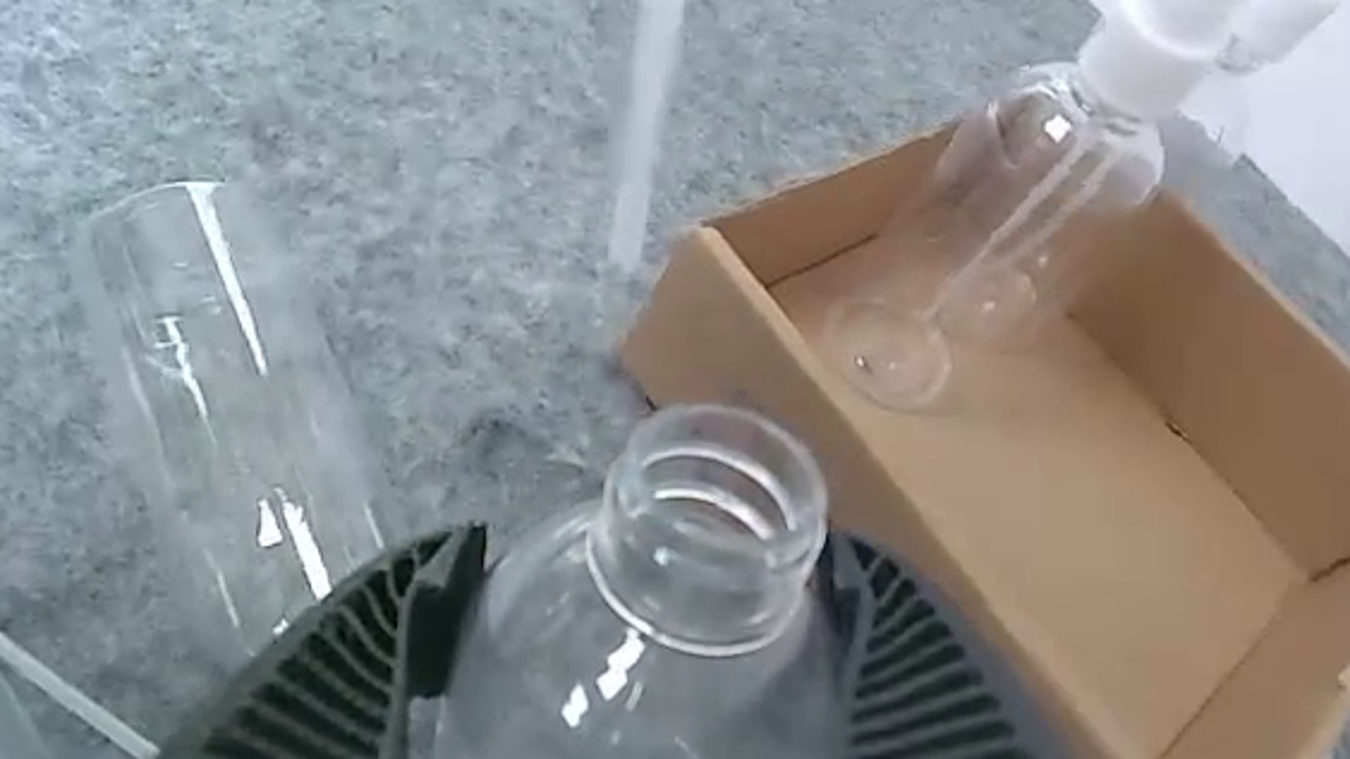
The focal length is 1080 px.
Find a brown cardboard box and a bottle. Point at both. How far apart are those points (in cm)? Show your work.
Brown cardboard box: pixel (1138, 494), depth ≈ 30.5 cm
Bottle: pixel (1042, 175), depth ≈ 23.5 cm
Offset in the image plane ≈ 9.5 cm
Depth offset = 30.5 − 23.5 = 7.0 cm
Total distance = √(offset in the image plane² + depth offset²) = √(9.5² + 7.0²) = 11.8 cm
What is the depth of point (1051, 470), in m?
0.30
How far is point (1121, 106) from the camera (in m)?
0.22
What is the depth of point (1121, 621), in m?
0.28
